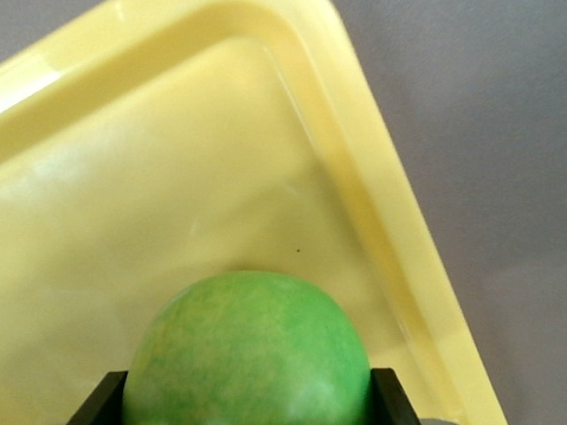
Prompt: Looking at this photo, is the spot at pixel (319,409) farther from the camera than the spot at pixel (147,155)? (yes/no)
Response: no

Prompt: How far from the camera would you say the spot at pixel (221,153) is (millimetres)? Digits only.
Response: 180

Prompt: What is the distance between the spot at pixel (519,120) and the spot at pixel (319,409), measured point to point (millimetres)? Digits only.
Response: 135

